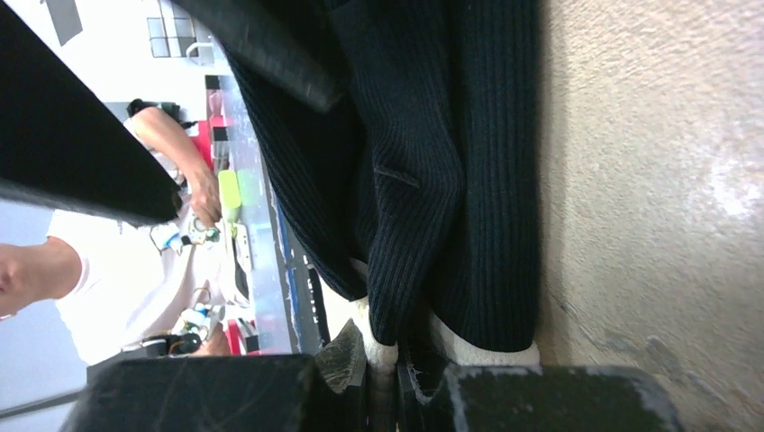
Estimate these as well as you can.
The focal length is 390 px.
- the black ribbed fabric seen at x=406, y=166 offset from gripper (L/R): Right by 0.007 meters
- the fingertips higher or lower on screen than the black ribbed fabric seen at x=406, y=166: Lower
